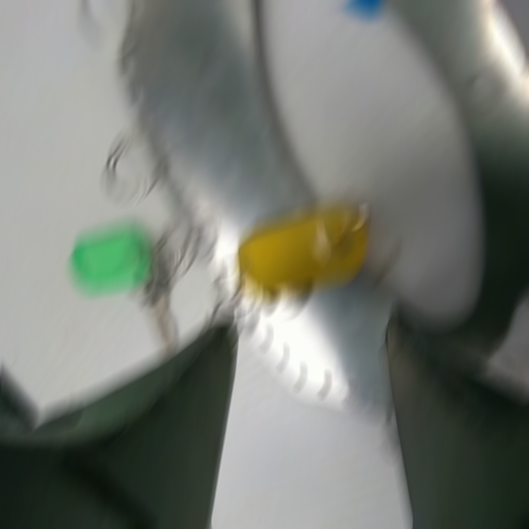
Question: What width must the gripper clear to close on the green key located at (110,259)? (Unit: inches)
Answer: It's about 0.9 in across.

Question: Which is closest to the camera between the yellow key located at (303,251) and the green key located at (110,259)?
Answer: The nearer one is the yellow key.

